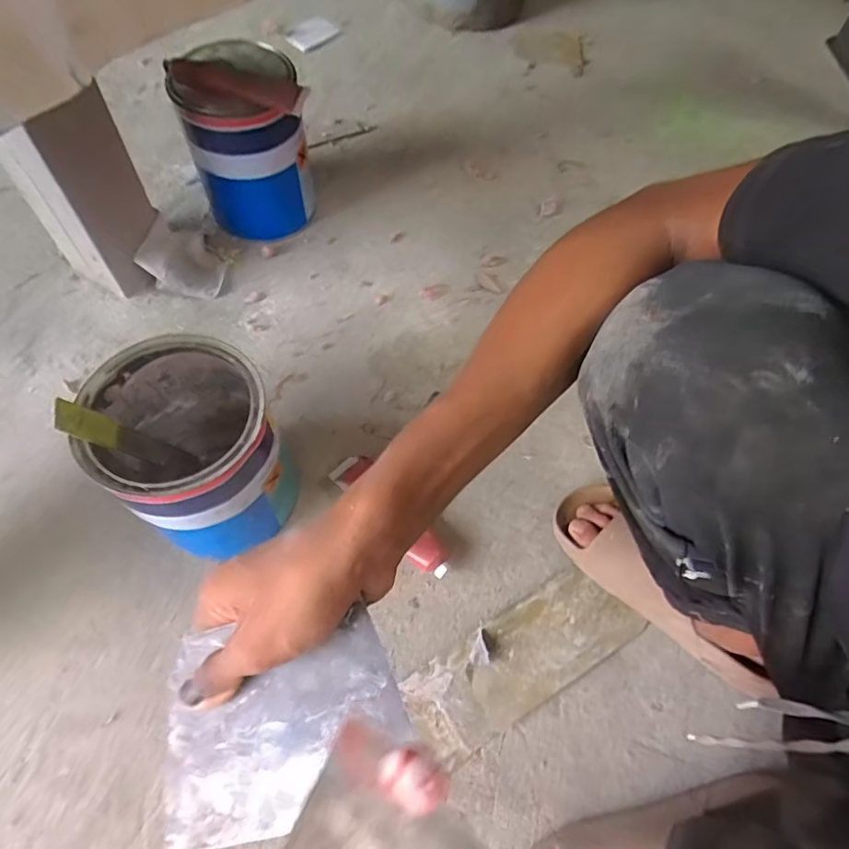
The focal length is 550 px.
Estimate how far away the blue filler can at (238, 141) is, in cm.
76.9
